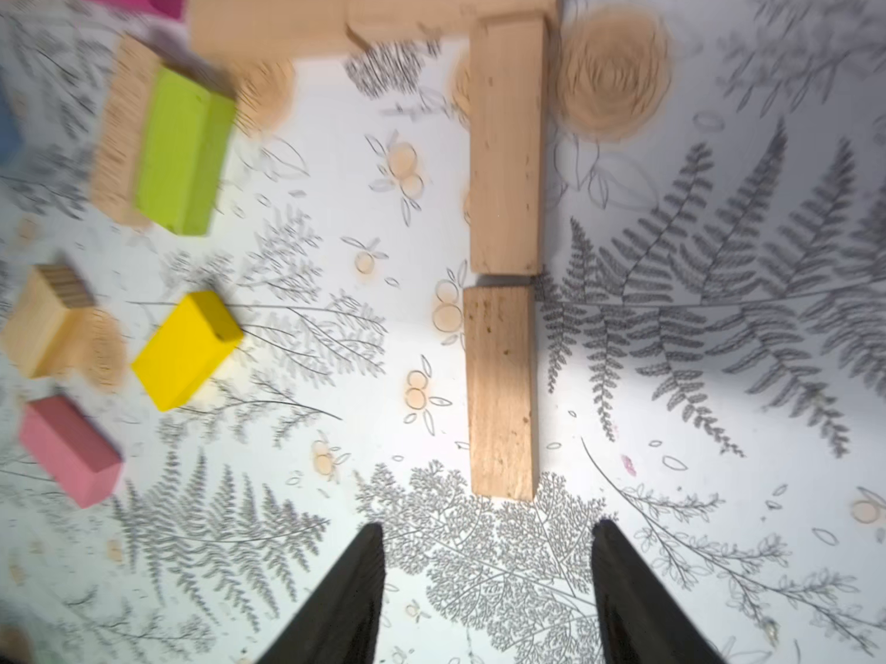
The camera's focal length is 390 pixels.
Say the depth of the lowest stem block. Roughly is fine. 0.15 m
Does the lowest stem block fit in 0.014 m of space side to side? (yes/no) no
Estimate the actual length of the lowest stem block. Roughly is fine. 0.07 m
